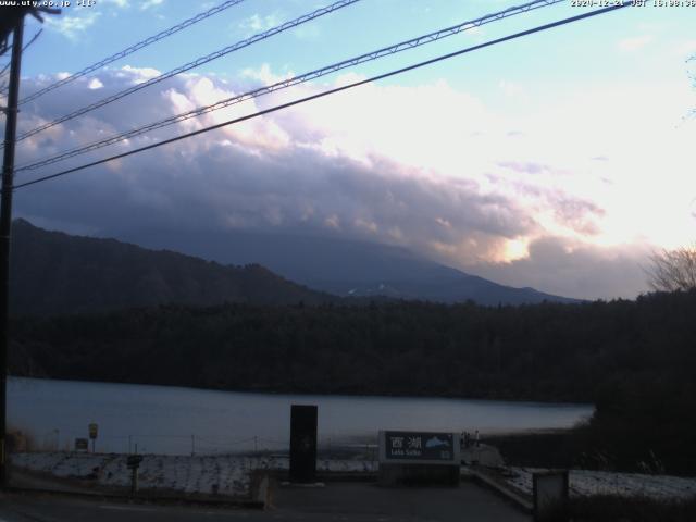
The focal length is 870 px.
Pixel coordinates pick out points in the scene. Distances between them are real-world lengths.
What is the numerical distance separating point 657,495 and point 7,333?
52.1 ft

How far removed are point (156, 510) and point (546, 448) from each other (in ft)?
137

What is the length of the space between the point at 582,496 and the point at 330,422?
60412 mm

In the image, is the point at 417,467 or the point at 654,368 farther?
the point at 654,368

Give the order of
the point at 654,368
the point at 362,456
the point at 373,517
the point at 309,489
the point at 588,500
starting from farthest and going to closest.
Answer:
1. the point at 654,368
2. the point at 362,456
3. the point at 309,489
4. the point at 373,517
5. the point at 588,500

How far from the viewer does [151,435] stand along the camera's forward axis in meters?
56.2

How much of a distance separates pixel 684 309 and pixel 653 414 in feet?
30.0

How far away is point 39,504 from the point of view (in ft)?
59.3

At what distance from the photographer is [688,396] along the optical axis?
42.6 meters

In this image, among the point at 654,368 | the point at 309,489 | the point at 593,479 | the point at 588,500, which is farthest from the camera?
the point at 654,368

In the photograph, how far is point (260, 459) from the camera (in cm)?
2884

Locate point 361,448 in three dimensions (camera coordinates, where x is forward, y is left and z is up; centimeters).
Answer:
(4978, -78, -1071)

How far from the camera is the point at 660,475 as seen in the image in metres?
30.4

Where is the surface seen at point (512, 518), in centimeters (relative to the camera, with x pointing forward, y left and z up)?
(1816, -343, -536)

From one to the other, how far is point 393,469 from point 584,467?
24110mm

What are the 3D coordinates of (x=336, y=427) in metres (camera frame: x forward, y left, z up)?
(69.38, 0.91, -13.29)

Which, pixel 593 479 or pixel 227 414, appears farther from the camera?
pixel 227 414

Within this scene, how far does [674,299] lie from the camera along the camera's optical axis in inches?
2233

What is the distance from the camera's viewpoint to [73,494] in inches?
781

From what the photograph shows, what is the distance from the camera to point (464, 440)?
31984mm

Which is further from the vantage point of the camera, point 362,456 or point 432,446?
point 362,456

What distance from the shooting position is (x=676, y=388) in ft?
146

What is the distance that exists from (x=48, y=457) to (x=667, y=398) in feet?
99.6
